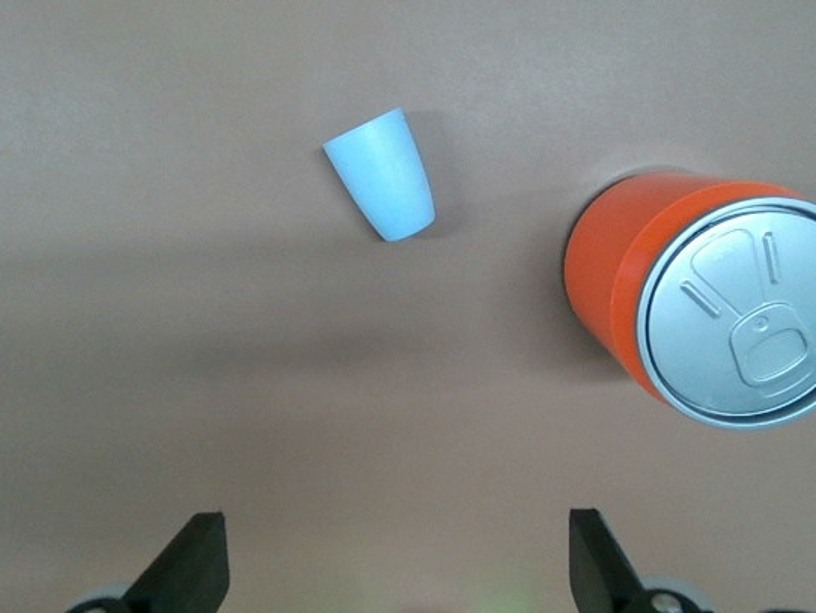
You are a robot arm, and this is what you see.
How far above or below the gripper's pointing line does the cup at [727, 312] sit in the in-hand camera?
=> 1.1in up in the tool frame.
right shift needed to reach the cup at [727, 312]?
=> Yes.
For this image, determine the depth of the cup at [727, 312].
=> The cup at [727, 312] sits about 15.5in away.
